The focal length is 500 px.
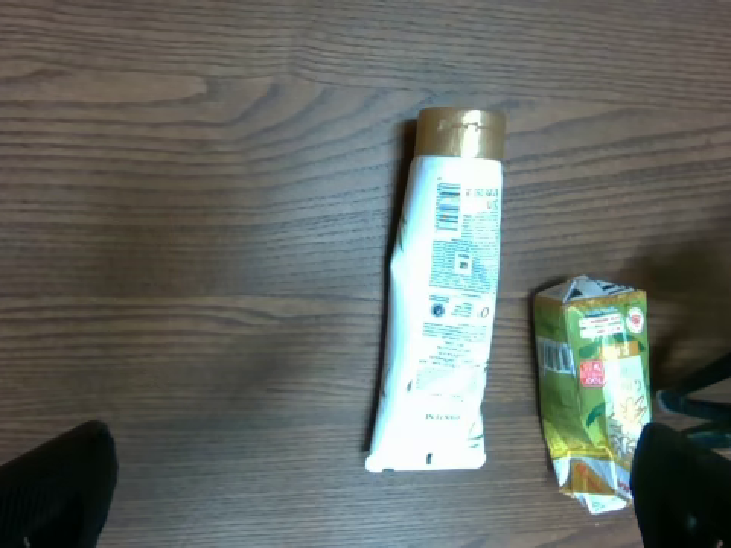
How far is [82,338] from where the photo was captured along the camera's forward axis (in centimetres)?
27.2

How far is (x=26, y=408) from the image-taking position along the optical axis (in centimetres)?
27.0

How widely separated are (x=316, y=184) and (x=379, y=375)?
4.70 inches

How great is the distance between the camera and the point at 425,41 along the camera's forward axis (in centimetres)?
28.9

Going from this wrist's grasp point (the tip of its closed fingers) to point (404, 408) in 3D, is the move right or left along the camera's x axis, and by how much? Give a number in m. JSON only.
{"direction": "right", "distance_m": 0.023}

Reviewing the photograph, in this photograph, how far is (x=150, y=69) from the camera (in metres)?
0.266

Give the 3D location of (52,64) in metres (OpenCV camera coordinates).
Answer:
(-0.165, -0.110, 0.259)

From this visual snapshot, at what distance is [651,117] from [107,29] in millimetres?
327

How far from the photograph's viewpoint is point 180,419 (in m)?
0.284

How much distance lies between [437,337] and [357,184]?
9.9 centimetres

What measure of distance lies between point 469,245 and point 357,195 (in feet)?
0.238

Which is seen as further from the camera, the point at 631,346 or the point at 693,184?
the point at 693,184

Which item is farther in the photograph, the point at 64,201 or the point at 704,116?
the point at 704,116

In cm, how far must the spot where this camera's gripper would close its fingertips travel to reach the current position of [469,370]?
19.5

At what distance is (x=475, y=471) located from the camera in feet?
1.036

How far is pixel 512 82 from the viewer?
11.81 inches

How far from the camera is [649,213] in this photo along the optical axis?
12.66 inches

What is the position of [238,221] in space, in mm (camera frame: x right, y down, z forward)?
(-72, -30, 280)

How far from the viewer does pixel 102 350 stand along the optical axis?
274 mm

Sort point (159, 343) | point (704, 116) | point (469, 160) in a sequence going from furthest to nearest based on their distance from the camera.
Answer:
point (704, 116) > point (159, 343) > point (469, 160)

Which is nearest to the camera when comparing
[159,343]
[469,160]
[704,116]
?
[469,160]

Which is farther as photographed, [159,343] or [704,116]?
[704,116]

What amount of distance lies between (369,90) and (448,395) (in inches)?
7.11

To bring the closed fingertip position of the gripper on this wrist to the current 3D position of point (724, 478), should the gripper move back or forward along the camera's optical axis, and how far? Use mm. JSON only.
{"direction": "back", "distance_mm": 22}

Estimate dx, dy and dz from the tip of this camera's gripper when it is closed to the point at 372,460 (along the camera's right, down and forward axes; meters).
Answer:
(0.005, 0.075, 0.195)

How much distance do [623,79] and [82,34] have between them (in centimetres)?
31.8

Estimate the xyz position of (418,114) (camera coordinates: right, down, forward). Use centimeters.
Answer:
(3.1, -9.4, 29.2)
